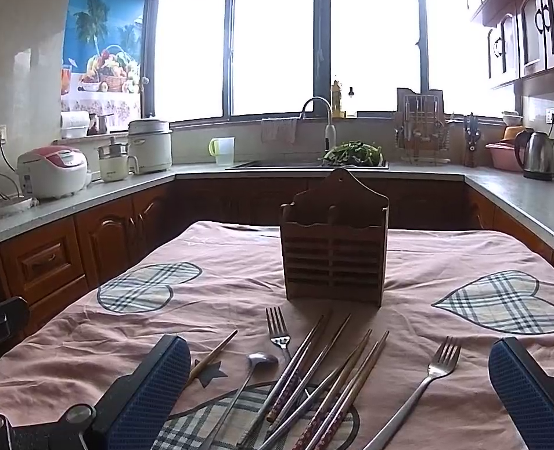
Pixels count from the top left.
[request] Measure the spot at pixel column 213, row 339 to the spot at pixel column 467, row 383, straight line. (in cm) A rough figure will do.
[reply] 29
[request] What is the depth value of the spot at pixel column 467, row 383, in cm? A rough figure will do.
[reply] 29
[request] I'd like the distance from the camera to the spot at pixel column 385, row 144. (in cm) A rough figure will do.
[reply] 198
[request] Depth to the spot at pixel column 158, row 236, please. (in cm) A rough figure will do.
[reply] 173
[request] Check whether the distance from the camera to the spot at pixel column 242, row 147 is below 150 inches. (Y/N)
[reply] Y
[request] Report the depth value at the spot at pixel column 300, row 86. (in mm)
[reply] 2282
